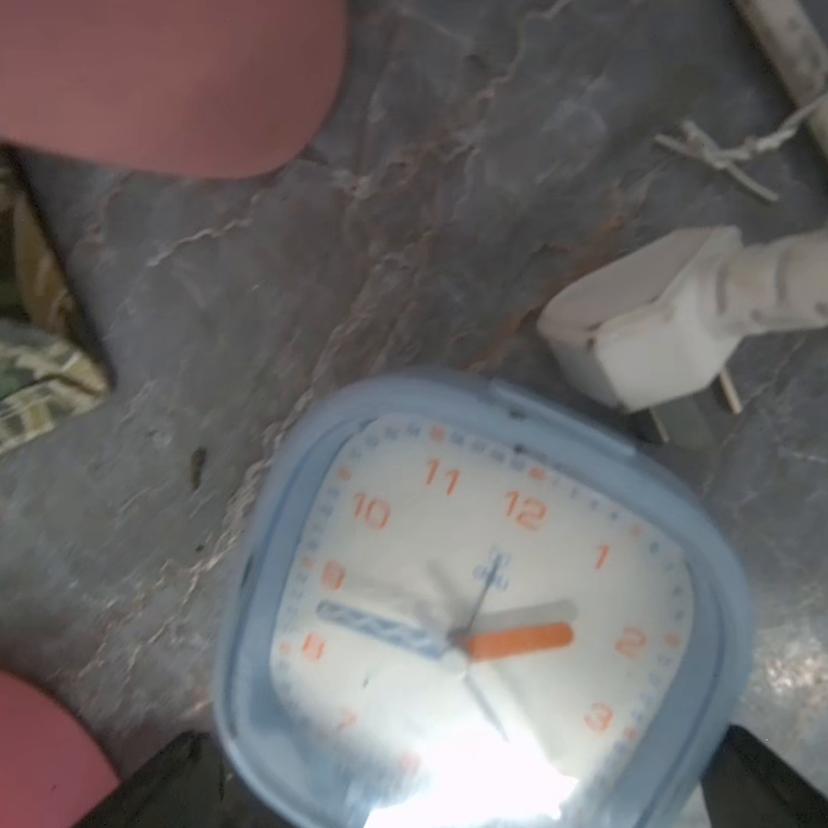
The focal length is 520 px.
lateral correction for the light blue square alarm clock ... left by 1.1 centimetres
